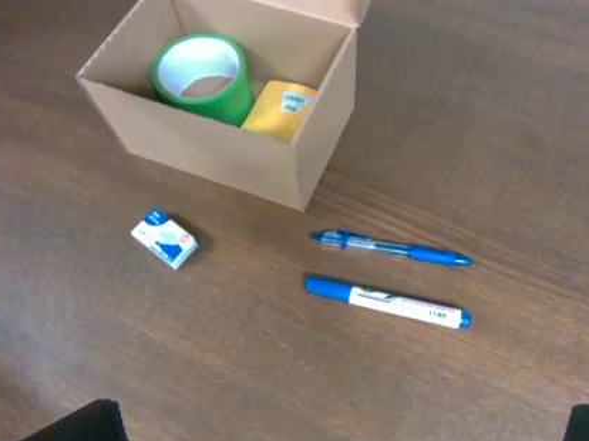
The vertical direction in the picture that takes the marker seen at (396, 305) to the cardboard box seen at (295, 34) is up.
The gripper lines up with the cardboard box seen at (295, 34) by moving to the left.
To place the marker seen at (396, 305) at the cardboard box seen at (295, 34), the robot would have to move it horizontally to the left in the image.
